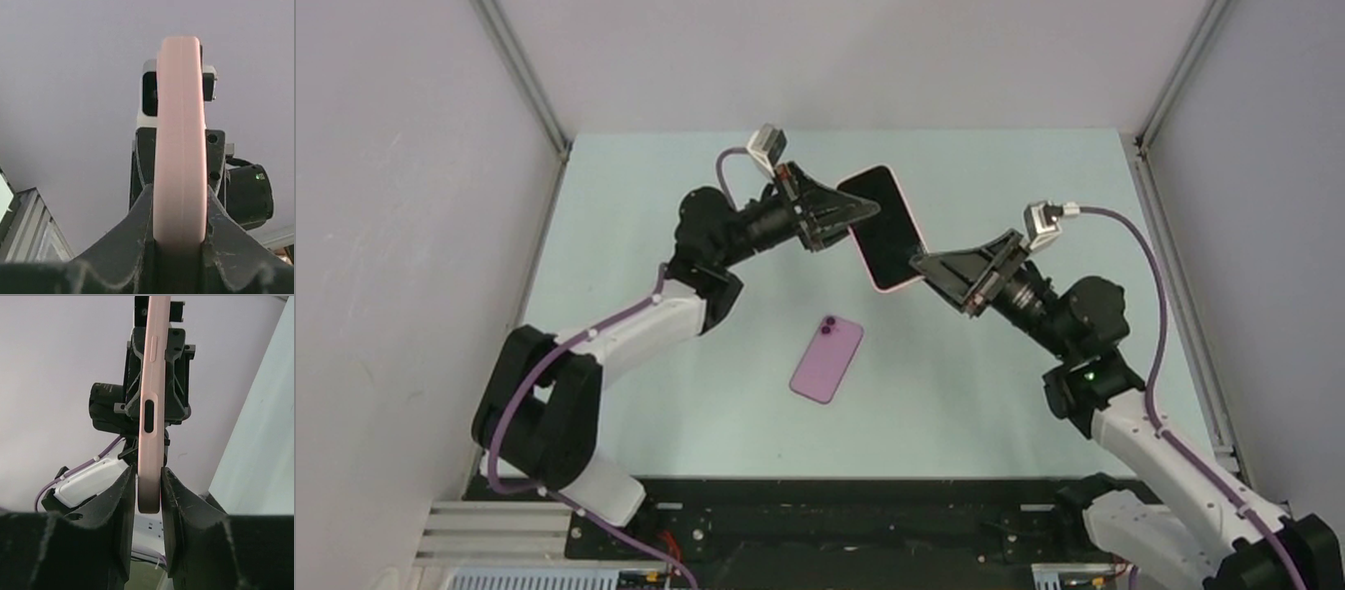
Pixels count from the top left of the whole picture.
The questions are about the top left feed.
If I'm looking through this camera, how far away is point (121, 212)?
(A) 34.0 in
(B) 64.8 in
(A) 34.0 in
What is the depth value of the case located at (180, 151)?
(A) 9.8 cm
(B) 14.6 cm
(A) 9.8 cm
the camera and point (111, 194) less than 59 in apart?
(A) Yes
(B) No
(A) Yes
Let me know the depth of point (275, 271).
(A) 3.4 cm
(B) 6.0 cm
(A) 3.4 cm
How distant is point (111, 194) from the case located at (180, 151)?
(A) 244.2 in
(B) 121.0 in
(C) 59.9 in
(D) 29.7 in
(D) 29.7 in
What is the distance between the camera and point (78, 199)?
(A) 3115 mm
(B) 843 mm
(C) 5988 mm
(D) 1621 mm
(B) 843 mm
